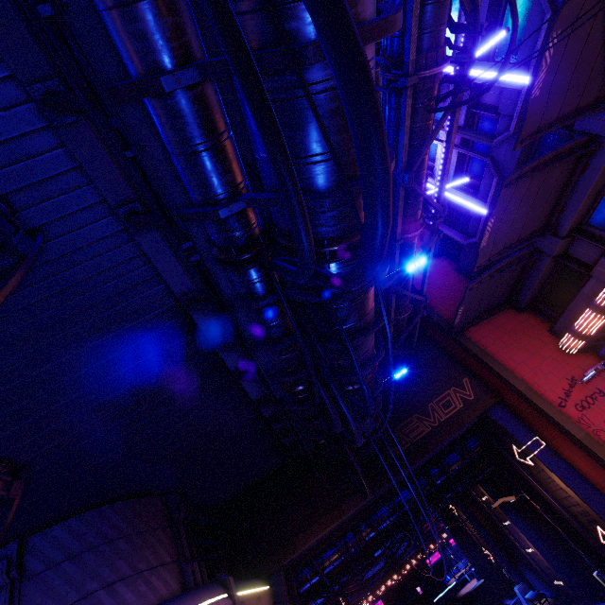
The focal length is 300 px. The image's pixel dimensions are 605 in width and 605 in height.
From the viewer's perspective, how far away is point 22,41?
3.10 metres

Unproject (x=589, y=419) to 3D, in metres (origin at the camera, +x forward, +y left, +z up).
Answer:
(12.89, -12.23, -4.97)

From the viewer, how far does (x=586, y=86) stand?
8859mm

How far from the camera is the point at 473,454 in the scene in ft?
58.5

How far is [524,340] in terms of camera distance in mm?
15648

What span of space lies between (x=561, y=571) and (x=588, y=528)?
699 cm

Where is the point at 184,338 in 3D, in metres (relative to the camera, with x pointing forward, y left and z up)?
(7.12, 2.77, -0.86)

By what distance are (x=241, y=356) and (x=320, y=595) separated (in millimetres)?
16126

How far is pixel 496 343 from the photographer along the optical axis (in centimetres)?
1581

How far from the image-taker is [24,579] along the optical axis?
765 cm

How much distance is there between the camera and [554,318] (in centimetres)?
1576

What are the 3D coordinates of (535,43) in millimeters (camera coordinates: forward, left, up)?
(10680, -8227, 9128)

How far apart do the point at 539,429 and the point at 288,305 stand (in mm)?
15745

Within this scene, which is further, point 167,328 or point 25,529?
point 25,529

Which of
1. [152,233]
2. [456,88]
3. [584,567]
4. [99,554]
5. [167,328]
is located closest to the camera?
[152,233]

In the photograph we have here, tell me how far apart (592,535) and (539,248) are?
1317cm

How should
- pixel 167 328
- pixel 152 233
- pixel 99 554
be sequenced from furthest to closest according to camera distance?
pixel 99 554 > pixel 167 328 > pixel 152 233

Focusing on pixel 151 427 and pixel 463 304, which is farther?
pixel 463 304

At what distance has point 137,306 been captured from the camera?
600 cm

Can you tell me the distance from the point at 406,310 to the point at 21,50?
14.6 meters

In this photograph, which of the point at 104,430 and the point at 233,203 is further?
the point at 104,430

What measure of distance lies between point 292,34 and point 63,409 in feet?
26.3

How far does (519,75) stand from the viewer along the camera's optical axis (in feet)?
36.5
